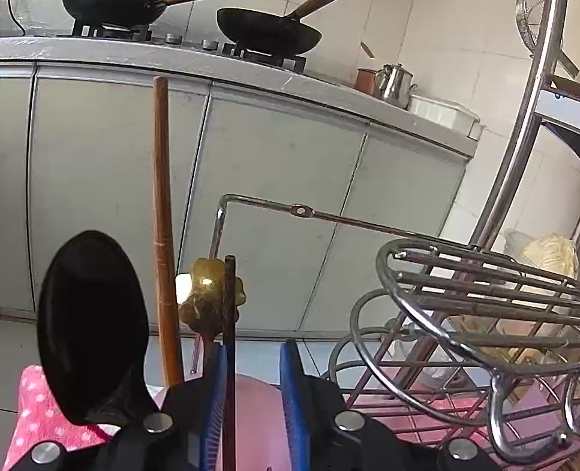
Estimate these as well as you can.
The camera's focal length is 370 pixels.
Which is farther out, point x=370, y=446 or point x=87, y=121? Point x=87, y=121.
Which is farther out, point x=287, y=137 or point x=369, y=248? Point x=369, y=248.
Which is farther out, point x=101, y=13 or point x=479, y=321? Point x=101, y=13.
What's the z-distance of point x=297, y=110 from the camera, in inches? 32.5 inches.
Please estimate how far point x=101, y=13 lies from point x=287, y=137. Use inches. 24.2 inches.
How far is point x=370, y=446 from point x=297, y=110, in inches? 32.6 inches.
